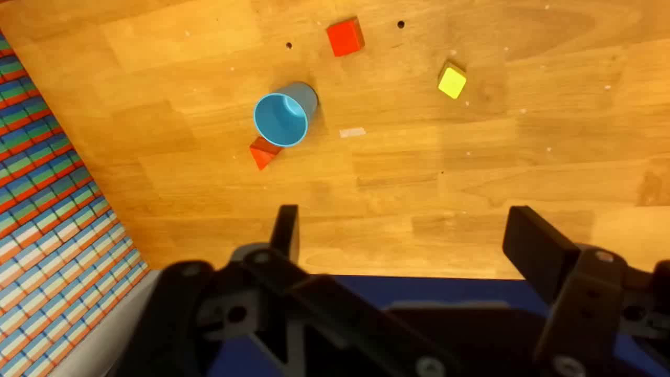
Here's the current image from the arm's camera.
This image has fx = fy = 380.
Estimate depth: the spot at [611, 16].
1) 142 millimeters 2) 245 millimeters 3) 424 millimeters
3
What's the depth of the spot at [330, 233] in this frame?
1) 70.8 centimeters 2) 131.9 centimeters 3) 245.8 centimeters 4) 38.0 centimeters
1
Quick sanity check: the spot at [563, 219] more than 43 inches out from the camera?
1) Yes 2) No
2
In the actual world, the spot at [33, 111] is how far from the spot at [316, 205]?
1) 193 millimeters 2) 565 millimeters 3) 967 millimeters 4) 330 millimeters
2
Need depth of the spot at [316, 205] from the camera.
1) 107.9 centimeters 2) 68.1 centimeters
2
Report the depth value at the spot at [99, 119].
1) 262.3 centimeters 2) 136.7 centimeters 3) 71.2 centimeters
3
